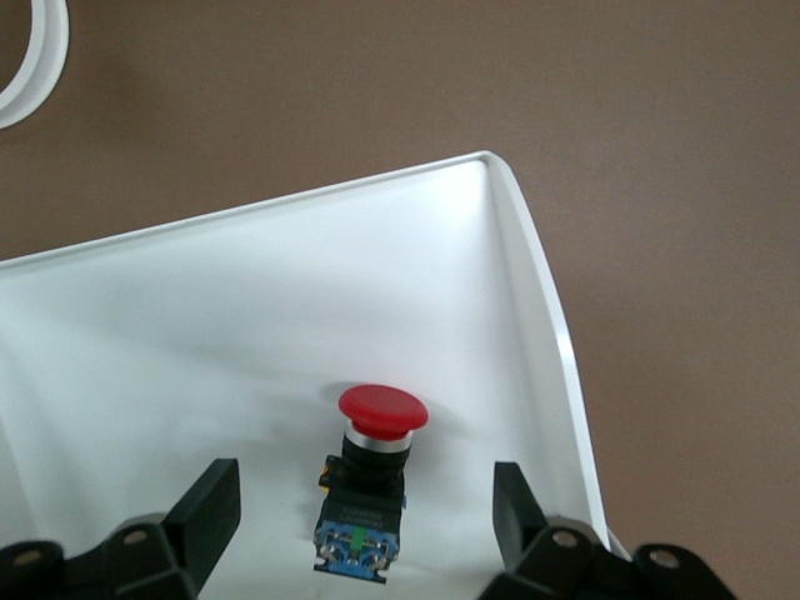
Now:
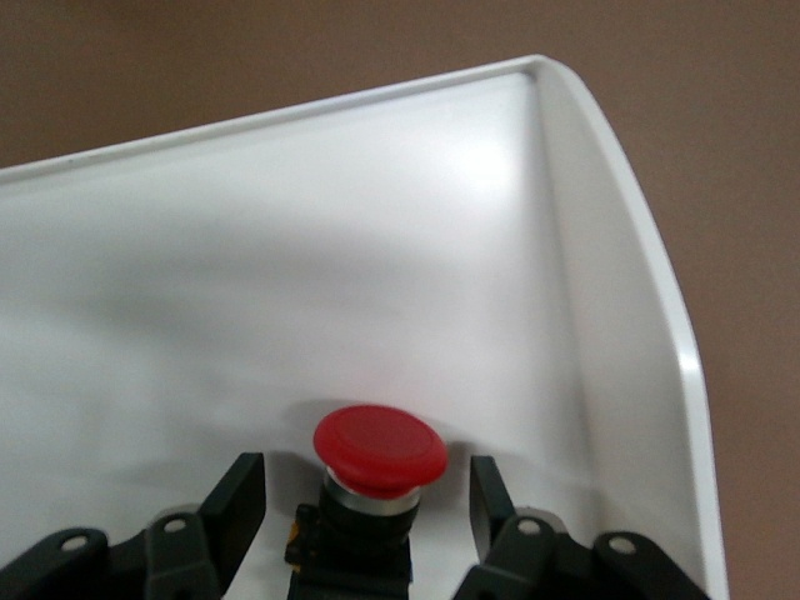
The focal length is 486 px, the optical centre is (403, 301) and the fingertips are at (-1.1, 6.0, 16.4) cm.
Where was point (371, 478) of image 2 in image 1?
[377, 426]
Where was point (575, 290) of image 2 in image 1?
[519, 310]
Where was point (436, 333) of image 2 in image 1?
[423, 340]
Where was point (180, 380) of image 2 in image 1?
[247, 371]
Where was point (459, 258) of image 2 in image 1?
[438, 289]
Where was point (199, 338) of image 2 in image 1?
[255, 345]
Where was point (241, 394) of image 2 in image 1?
[288, 379]
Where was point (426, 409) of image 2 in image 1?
[415, 388]
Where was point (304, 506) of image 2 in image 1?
[331, 456]
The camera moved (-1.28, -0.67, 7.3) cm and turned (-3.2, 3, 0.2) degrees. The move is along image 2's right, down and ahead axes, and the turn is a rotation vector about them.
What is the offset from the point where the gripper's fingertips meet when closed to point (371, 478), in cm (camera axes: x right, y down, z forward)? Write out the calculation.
Match in image 1: (377, 426)
Lens distortion: small
With the camera's turn undone = (377, 426) rotated by (3.2, -3, -0.2) degrees = (352, 398)
Disparity in y = 398 - 478 = -80 px
Pixels from centre = 398 - 301 = 97 px
Depth = (focal length * move down - pixels from centre * move ahead) / disparity = (486 * (-0.67) - 97 * 7.3) / (-80) = (-325.62 - 708.1) / (-80) = -1033.72 / (-80) = 12.9 cm
Right of the camera = (x - centre x) * depth / focal length = (371 - 403) * 12.9 / 486 = -0.8 cm
Down from the camera = (y - centre y) * depth / focal length = (478 - 301) * 12.9 / 486 = 4.7 cm
From the fingertips = (right, down, depth) - fingertips = (-0.8, 4.7, 12.9) - (-1.1, 6.0, 16.4) = (0.3, -1.3, -3.5) cm
Would the fingertips close on that exact spot? maybe
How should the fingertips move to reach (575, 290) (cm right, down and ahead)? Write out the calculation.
Match in image 1: (519, 310)
Lens distortion: small
With the camera's turn undone = (519, 310) rotated by (3.2, -3, -0.2) degrees = (492, 283)
Disparity in x = 492 - 575 = -83 px
Pixels from centre = 492 - 403 = 89 px
Depth = (focal length * move right - pixels from centre * move ahead) / disparity = (486 * (-1.28) - 89 * 7.3) / (-83) = (-622.08 - 649.7) / (-83) = -1271.78 / (-83) = 15.3 cm
Right of the camera = (x - centre x) * depth / focal length = (575 - 403) * 15.3 / 486 = 5.4 cm
Down from the camera = (y - centre y) * depth / focal length = (290 - 301) * 15.3 / 486 = -0.3 cm
From the fingertips = (right, down, depth) - fingertips = (5.4, -0.3, 15.3) - (-1.1, 6.0, 16.4) = (6.5, -6.3, -1.1) cm
Would the fingertips close on that exact spot? no
